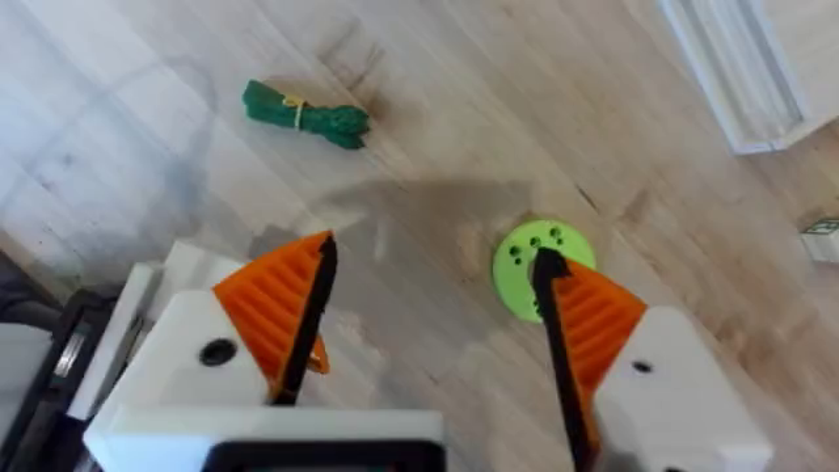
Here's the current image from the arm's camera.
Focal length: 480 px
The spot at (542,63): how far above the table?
0.0cm
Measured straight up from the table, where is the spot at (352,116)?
2.6cm
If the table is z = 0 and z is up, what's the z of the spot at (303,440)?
32.7cm
